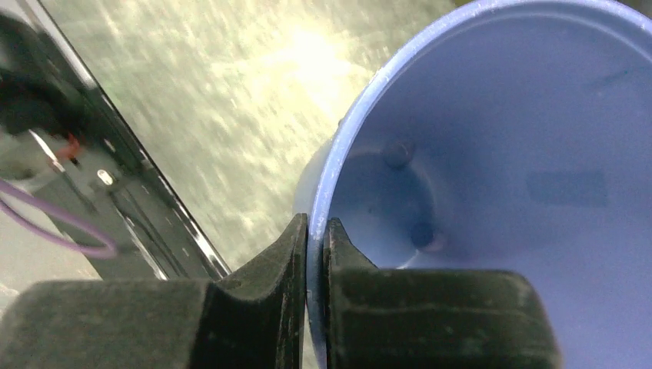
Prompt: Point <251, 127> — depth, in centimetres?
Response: 41.5 centimetres

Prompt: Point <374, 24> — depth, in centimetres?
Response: 44.6 centimetres

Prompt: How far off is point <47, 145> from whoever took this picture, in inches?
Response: 14.7 inches

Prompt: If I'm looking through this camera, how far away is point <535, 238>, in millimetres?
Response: 215 millimetres

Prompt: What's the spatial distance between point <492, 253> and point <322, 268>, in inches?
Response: 7.2 inches

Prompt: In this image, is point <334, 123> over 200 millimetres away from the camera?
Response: Yes

